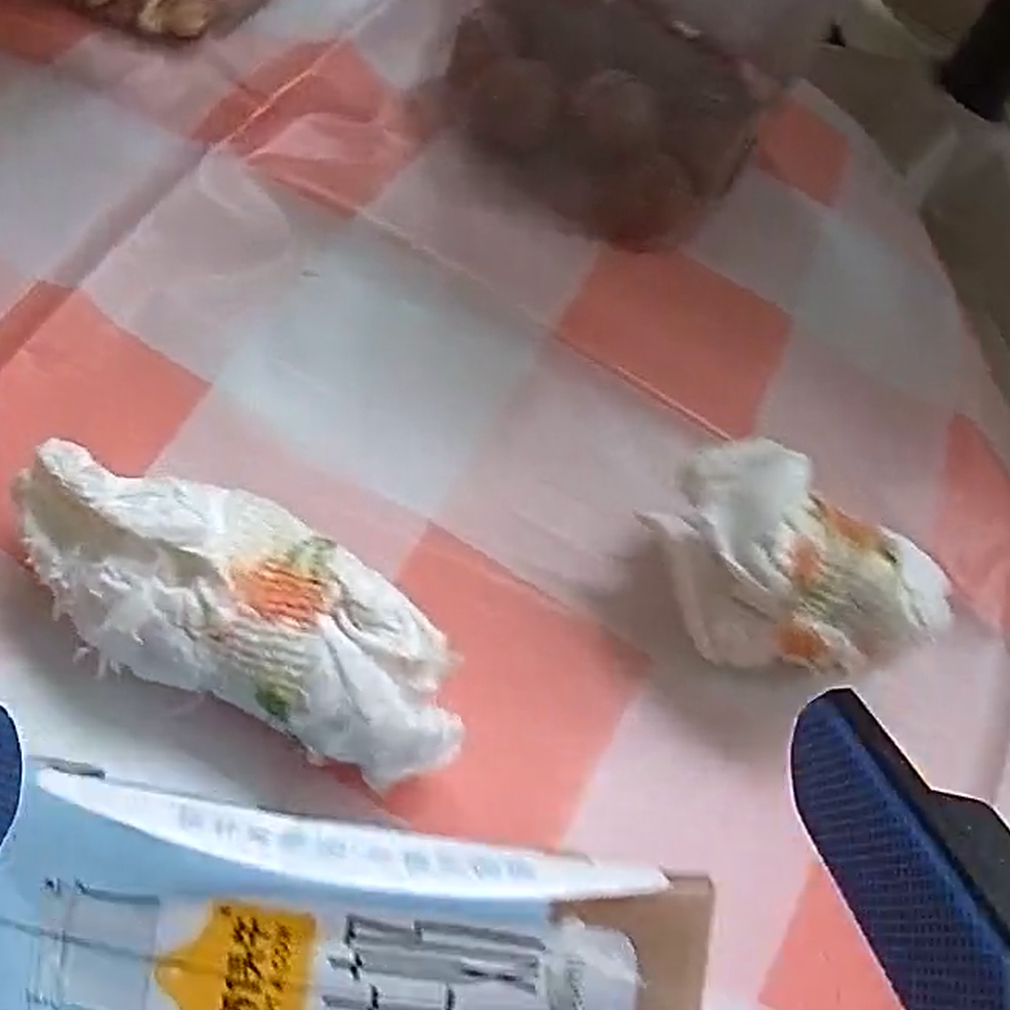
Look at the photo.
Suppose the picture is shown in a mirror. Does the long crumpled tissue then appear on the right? yes
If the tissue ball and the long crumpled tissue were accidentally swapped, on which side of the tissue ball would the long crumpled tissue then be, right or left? right
